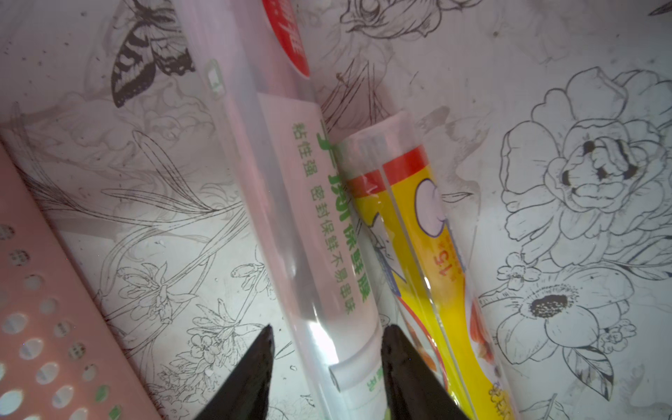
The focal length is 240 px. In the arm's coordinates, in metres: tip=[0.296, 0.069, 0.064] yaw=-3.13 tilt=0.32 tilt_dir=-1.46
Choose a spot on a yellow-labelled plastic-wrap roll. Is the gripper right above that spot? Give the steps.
Yellow-labelled plastic-wrap roll: at (381, 156)
Going straight down, the gripper lands at: (332, 324)
Gap right in the image: about 0.021 m
Gap up in the image: about 0.070 m
Image right, in the arm's axes = (cos(yaw), sin(yaw)) = (cos(-3.13), sin(-3.13)) = (-1.000, -0.012)
Image up, in the arm's axes = (-sin(yaw), cos(yaw)) = (0.012, -1.000)
Move = gap right * image right + gap up * image up = 0.021 * (-1.000, -0.012) + 0.070 * (0.012, -1.000) = (-0.020, -0.070) m
Goal = tip + move = (0.296, 0.069) + (-0.020, -0.070) = (0.276, -0.001) m
Length of the move = sqrt((-0.020)^2 + (-0.070)^2) = 0.073 m
Lined up (within 0.02 m)? 0.073 >= 0.02, so no
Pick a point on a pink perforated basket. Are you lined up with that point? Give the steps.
Pink perforated basket: at (68, 377)
Going straight down, the gripper lands at: (332, 324)
Gap right in the image: about -0.145 m
Gap up in the image: about -0.041 m
Image right, in the arm's axes = (cos(yaw), sin(yaw)) = (cos(-3.13), sin(-3.13)) = (-1.000, -0.012)
Image up, in the arm's axes = (-sin(yaw), cos(yaw)) = (0.012, -1.000)
Move = gap right * image right + gap up * image up = -0.145 * (-1.000, -0.012) + (-0.041) * (0.012, -1.000) = (0.145, 0.043) m
Goal = tip + move = (0.296, 0.069) + (0.145, 0.043) = (0.441, 0.112) m
Length of the move = sqrt(0.145^2 + 0.043^2) = 0.151 m
Lined up (within 0.02 m)? 0.151 >= 0.02, so no
